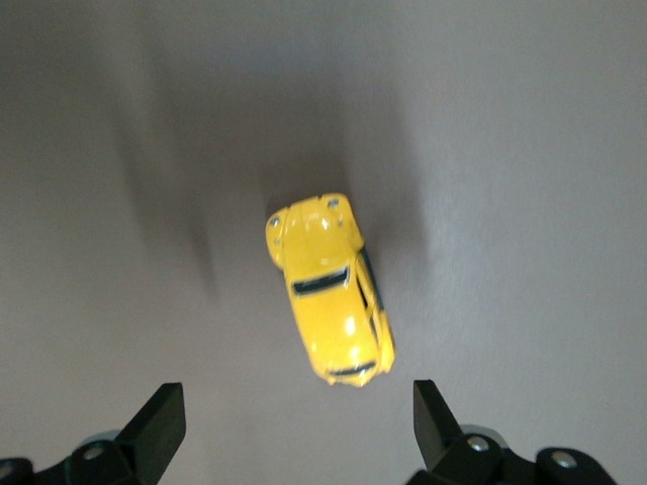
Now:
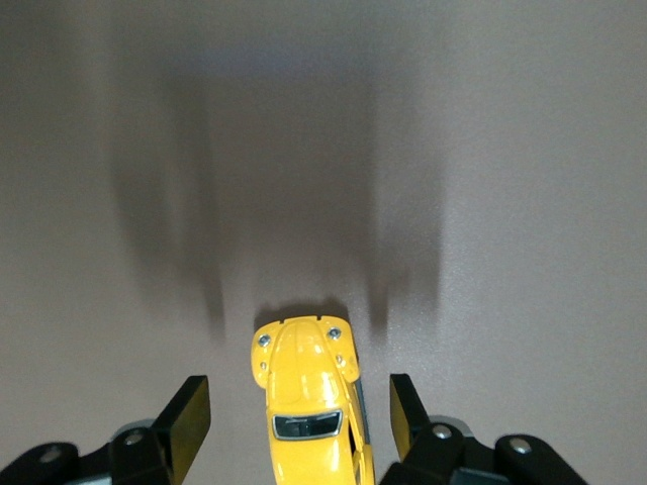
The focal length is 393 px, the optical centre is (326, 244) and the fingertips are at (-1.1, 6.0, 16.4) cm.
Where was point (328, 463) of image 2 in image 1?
[344, 314]
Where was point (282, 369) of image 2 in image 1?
[293, 242]
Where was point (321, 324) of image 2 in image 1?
[322, 201]
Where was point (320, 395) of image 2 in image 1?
[328, 256]
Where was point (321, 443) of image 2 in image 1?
[335, 295]
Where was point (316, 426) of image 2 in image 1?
[329, 282]
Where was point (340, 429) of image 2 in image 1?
[349, 281]
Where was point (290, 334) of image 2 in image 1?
[296, 213]
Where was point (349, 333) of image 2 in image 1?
[346, 202]
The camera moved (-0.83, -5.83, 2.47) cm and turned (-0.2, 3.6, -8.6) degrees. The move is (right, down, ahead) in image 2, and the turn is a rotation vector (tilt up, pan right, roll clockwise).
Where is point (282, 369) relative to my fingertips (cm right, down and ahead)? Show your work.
Match in image 1: (293, 242)
Lens distortion: small
With the camera's turn undone = (293, 242) rotated by (0.2, -3.6, 8.6) degrees = (269, 234)
Shift in y = 234 - 369 = -135 px
Pixels from centre = 234 - 244 = -10 px
Depth = (focal length · move down - pixels from centre · move ahead) / shift = (393 · (-5.83) - (-10) · 2.47) / (-135) = (-2291.19 - (-24.7)) / (-135) = -2266.49 / (-135) = 16.8 cm
Right of the camera = (x - centre x) · depth / focal length = (282 - 326) · 16.8 / 393 = -1.9 cm
Down from the camera = (y - centre y) · depth / focal length = (369 - 244) · 16.8 / 393 = 5.3 cm
From the fingertips = (right, down, depth) - fingertips = (-1.9, 5.3, 16.8) - (-1.1, 6.0, 16.4) = (-0.8, -0.7, 0.4) cm
Between the fingers? yes
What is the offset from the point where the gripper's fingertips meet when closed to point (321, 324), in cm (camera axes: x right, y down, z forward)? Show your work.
Match in image 1: (322, 201)
Lens distortion: small
With the camera's turn undone = (322, 201) rotated by (0.2, -3.6, 8.6) degrees = (304, 198)
Shift in y = 198 - 324 = -126 px
Pixels from centre = 198 - 244 = -46 px
Depth = (focal length · move down - pixels from centre · move ahead) / shift = (393 · (-5.83) - (-46) · 2.47) / (-126) = (-2291.19 - (-113.62)) / (-126) = -2177.57 / (-126) = 17.3 cm
Right of the camera = (x - centre x) · depth / focal length = (321 - 326) · 17.3 / 393 = -0.2 cm
Down from the camera = (y - centre y) · depth / focal length = (324 - 244) · 17.3 / 393 = 3.5 cm
From the fingertips = (right, down, depth) - fingertips = (-0.2, 3.5, 17.3) - (-1.1, 6.0, 16.4) = (0.9, -2.5, 0.9) cm
Between the fingers? no
